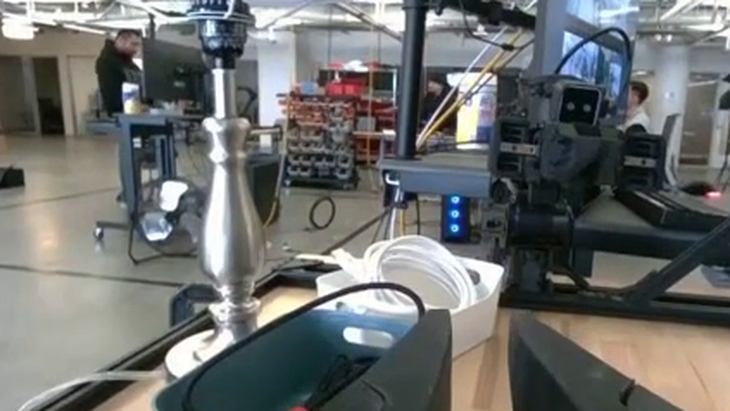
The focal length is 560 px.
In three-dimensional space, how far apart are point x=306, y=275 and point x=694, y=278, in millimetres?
Around 463mm
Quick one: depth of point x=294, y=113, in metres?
Around 4.375m
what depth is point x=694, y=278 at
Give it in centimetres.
Around 61.1cm
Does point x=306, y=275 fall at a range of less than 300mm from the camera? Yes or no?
No
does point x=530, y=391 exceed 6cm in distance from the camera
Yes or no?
Yes
